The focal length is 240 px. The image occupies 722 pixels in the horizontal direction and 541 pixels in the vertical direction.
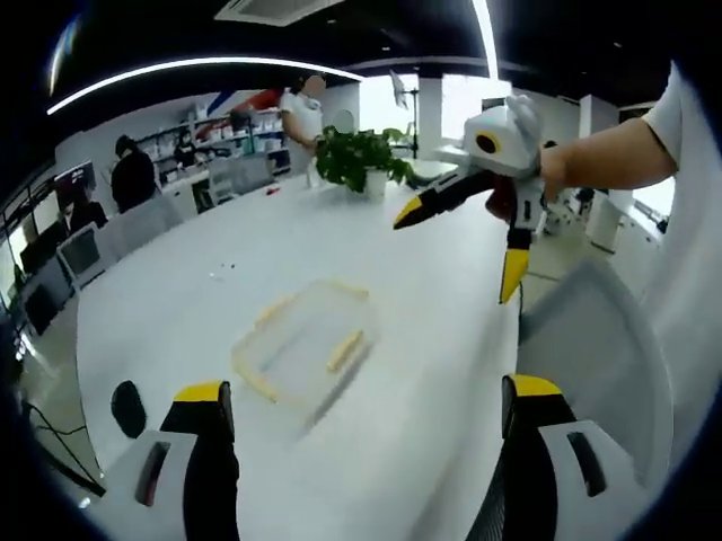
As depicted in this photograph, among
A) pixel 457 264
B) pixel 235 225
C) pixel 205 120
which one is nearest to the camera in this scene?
pixel 457 264

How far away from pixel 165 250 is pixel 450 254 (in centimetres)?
88.2

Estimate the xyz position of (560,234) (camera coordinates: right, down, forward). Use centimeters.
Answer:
(270.7, -51.4, 252.2)

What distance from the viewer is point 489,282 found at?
0.441 m

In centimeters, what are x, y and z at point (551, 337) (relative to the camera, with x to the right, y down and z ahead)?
(29.7, 10.7, 29.2)

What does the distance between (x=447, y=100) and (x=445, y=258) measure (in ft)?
17.474

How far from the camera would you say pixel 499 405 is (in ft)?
0.758

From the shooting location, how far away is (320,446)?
0.667 feet

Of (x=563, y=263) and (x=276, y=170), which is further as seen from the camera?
(x=276, y=170)

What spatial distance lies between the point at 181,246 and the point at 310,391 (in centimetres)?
69.5

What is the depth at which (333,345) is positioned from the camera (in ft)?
1.067

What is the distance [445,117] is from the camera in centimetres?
423.8

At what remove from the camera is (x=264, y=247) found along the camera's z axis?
57.5 centimetres

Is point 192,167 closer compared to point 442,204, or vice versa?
point 442,204

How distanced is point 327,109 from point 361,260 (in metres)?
6.273

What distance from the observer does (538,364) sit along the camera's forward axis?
0.282 metres

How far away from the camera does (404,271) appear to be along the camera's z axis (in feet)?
1.566
